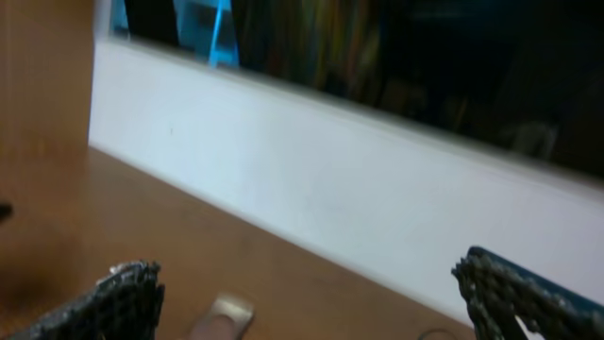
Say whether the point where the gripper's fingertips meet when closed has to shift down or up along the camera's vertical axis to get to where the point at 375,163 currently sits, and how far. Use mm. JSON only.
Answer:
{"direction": "up", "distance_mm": 46}

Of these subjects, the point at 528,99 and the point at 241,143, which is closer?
the point at 528,99

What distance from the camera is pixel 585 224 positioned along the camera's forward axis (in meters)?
0.598

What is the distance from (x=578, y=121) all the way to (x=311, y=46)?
2.061ft

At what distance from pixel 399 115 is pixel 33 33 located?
98.3cm

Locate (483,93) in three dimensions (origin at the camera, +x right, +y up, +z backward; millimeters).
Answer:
(426, 173, -702)

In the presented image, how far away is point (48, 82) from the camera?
87.7 cm

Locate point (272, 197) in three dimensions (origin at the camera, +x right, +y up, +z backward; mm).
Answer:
(-73, -79, -840)

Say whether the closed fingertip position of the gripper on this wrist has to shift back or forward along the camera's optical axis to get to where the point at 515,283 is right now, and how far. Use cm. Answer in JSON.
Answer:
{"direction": "back", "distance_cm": 2.5}

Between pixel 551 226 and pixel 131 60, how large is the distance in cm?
116.5

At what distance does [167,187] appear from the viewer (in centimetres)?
92.3

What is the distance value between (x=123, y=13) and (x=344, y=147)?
0.831 m

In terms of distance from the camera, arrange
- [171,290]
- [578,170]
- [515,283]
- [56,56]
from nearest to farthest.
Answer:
[515,283] → [171,290] → [578,170] → [56,56]

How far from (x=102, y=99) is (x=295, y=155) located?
0.701 metres

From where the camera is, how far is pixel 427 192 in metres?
0.694

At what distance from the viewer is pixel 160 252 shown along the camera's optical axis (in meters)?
0.651

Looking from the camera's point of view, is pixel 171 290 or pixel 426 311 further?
pixel 426 311

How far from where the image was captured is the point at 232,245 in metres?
0.747

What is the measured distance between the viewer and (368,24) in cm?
76.0

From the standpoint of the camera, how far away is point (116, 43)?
37.20 inches

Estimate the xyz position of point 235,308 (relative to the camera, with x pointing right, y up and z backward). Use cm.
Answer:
(-11.6, -25.5, -55.7)

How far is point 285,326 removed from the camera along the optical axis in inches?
21.94

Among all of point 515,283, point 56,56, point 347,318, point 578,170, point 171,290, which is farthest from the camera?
point 56,56

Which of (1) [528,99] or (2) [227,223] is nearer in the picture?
(1) [528,99]

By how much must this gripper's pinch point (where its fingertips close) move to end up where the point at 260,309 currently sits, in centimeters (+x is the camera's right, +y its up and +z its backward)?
(-7.4, -23.2, -48.5)

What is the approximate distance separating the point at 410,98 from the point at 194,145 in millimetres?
609

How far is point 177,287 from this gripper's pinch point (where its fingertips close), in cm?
56.4
